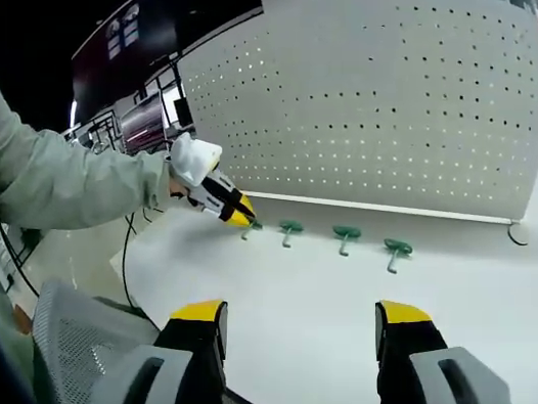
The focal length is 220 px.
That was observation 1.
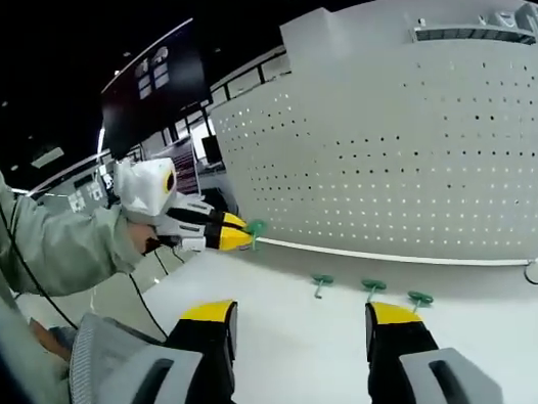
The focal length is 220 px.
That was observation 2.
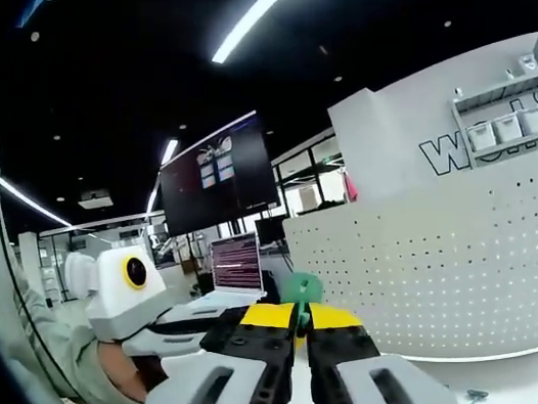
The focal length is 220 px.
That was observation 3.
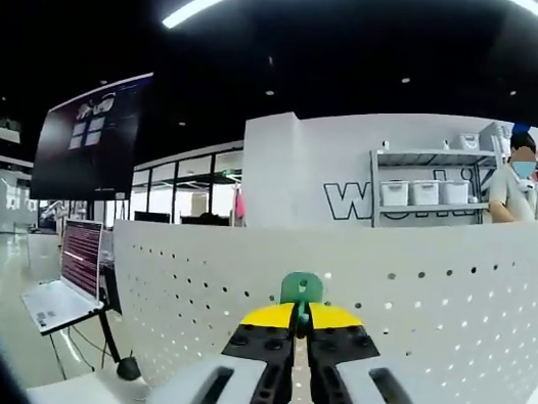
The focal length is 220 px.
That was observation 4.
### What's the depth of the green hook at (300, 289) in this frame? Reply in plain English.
Approximately 0.118 m.

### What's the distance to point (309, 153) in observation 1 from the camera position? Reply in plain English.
0.370 m from the camera.

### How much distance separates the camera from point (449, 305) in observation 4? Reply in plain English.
Roughly 0.116 m from the viewpoint.

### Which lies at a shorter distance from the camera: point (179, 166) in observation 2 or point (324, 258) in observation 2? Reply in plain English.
It looks like point (324, 258) in observation 2 is nearer.

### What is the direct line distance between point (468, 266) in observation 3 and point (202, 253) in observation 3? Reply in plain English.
That's roughly 4.761 m.

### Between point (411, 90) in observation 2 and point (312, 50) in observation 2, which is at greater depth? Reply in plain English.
Looks like point (312, 50) in observation 2.

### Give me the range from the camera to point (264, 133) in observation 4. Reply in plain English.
It's roughly 2.852 m from the lens.

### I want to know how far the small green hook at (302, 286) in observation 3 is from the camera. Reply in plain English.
Roughly 0.118 m.

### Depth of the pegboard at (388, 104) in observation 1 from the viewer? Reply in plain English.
I'd say 0.248 m.

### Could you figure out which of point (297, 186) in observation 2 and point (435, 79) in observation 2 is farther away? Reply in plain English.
Looks like point (297, 186) in observation 2.

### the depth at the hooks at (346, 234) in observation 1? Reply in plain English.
Maybe 0.314 m.

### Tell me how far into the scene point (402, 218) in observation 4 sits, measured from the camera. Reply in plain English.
Depth: 2.144 m.

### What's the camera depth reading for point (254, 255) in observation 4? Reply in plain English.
0.191 m.

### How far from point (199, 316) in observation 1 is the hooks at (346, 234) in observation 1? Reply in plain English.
Approximately 0.274 m.

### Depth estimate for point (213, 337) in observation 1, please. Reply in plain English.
About 0.071 m from the camera.

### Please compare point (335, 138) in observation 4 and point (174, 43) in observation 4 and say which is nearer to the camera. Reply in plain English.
Point (174, 43) in observation 4 is closer.

